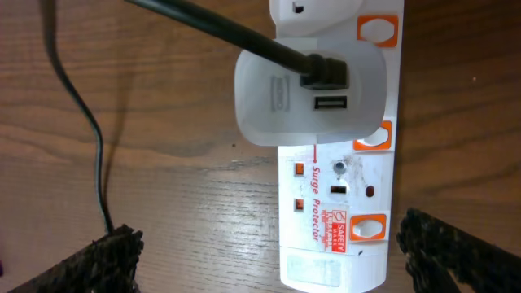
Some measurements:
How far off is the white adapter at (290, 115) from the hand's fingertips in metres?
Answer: 0.055
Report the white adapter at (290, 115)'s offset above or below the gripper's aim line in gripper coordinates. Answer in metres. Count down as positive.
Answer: -0.034
